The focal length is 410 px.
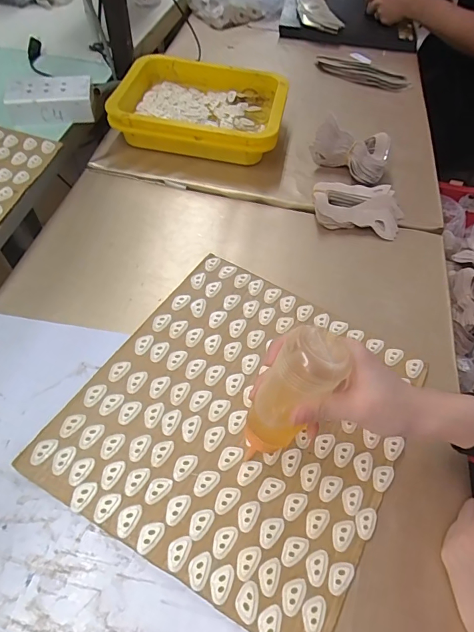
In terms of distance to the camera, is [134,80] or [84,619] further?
[134,80]

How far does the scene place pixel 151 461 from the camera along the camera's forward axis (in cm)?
36.2

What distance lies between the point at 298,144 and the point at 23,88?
0.424 metres

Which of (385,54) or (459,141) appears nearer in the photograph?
(385,54)

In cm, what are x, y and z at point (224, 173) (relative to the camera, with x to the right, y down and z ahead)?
(-2.0, -22.2, 62.9)

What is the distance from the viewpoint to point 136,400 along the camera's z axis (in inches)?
15.54

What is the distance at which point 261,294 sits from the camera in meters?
0.480

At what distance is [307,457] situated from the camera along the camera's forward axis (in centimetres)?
37.2

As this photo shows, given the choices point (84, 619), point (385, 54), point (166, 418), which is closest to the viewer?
point (84, 619)

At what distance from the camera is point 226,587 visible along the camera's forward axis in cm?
31.1

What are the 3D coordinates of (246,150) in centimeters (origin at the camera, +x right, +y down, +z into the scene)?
(1.4, -24.0, 58.5)

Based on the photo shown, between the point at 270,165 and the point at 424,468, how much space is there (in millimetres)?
466

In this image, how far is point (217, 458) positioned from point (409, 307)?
294mm

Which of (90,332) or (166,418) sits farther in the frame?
(90,332)

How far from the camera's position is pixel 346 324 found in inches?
17.99

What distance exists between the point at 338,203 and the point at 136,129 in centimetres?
31.2

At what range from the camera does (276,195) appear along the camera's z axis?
0.590 metres

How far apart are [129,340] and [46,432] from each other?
0.387ft

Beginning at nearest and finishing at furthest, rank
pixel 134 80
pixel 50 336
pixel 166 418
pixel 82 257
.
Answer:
1. pixel 166 418
2. pixel 50 336
3. pixel 82 257
4. pixel 134 80

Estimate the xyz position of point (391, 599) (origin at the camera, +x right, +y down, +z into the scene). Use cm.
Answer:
(12.1, 22.2, 31.8)

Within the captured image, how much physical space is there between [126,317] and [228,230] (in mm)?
184

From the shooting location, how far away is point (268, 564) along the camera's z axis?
322mm

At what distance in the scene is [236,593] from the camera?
0.310m
